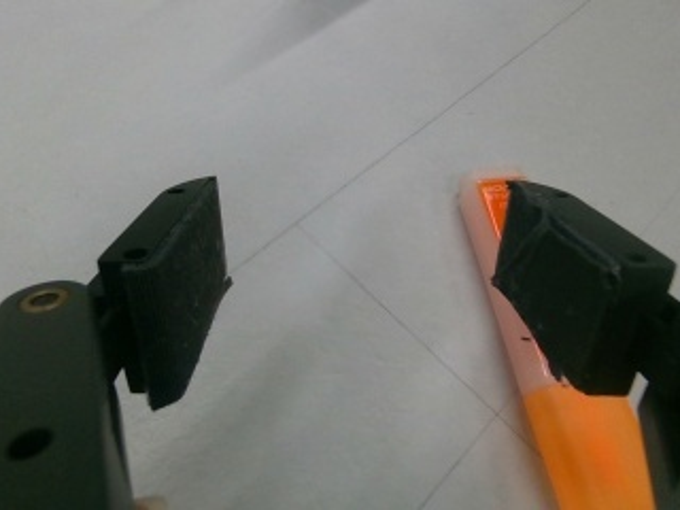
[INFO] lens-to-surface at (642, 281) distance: 7.5 cm.
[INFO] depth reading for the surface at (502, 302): 15.2 cm.
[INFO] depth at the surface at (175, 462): 12.9 cm.
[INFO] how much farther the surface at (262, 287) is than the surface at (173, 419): 2.2 cm.
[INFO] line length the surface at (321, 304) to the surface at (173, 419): 5.7 cm.
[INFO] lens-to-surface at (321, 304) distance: 15.5 cm.
